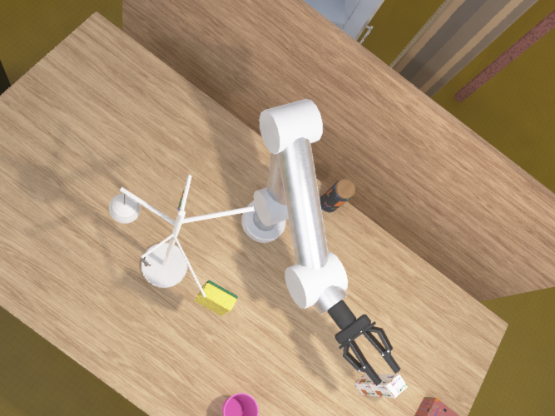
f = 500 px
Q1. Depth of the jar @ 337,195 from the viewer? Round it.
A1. About 1.4 meters.

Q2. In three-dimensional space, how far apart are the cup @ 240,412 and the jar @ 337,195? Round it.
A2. About 0.7 meters.

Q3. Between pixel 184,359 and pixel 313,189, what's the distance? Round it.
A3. About 0.6 meters.

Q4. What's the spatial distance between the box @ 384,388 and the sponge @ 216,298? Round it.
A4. About 0.5 meters.

